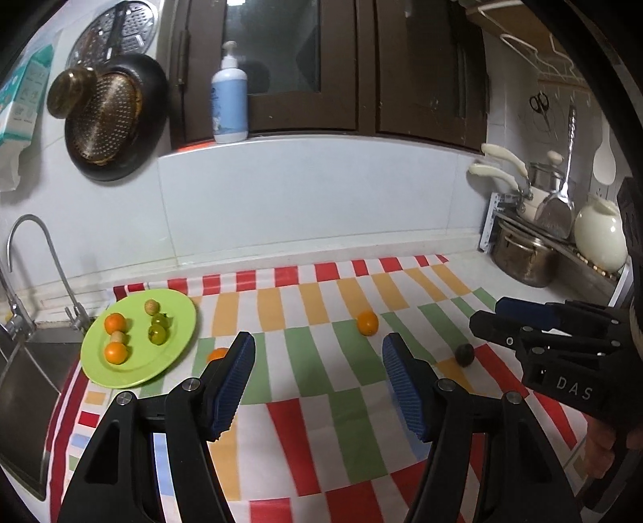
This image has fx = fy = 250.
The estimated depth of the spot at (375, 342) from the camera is 0.317 metres.
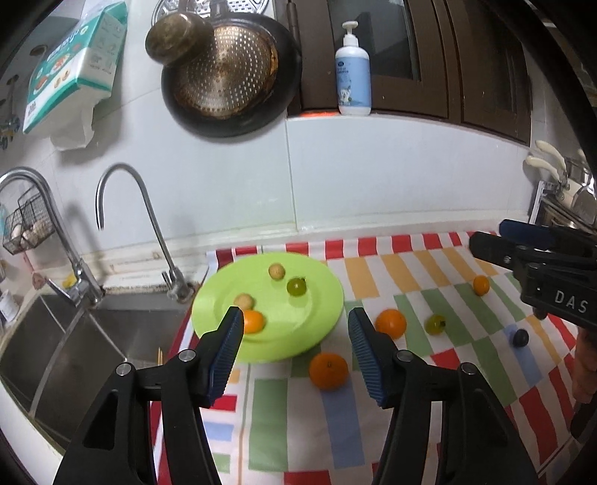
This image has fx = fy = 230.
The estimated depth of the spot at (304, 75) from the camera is 0.331 metres.
